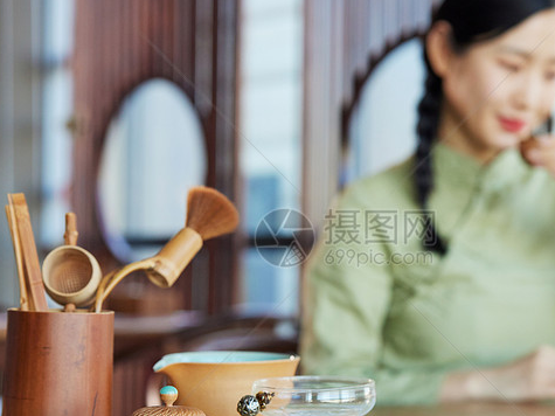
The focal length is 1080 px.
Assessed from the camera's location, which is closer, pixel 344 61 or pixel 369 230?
pixel 369 230

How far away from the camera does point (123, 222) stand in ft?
15.2

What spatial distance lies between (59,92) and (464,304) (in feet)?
14.1

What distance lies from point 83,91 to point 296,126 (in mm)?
3611

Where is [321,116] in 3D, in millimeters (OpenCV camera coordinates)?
(63, -130, 1529)

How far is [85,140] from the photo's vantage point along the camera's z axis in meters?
4.94

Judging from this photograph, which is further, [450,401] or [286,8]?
[286,8]

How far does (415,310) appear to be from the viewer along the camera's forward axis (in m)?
1.49

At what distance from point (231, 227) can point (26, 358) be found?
0.56 ft

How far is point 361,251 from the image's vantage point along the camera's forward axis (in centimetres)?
103

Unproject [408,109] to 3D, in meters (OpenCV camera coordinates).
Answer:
(0.18, -0.14, 1.47)

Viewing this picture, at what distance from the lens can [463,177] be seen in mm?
1275

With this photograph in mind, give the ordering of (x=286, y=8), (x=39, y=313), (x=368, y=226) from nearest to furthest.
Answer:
1. (x=39, y=313)
2. (x=368, y=226)
3. (x=286, y=8)

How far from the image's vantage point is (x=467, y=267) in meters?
1.56

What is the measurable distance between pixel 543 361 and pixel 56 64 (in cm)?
452

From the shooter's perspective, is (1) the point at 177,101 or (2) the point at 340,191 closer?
(2) the point at 340,191

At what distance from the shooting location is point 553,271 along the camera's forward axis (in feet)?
5.44

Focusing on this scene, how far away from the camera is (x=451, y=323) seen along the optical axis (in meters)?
1.57

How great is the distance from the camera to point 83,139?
4.95 meters

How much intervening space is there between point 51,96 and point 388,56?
158 inches

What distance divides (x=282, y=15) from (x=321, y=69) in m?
1.85

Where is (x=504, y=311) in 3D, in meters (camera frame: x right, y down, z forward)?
(0.34, 0.16, 1.61)

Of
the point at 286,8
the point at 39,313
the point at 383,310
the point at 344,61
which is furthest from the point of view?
the point at 286,8
